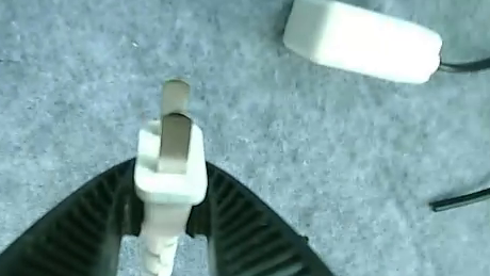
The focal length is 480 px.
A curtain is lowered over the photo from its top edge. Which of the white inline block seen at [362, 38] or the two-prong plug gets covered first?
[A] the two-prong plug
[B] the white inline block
[B] the white inline block
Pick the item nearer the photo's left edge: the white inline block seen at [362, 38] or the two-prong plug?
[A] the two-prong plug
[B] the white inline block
[A] the two-prong plug
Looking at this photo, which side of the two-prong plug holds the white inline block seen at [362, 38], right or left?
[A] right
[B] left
[A] right
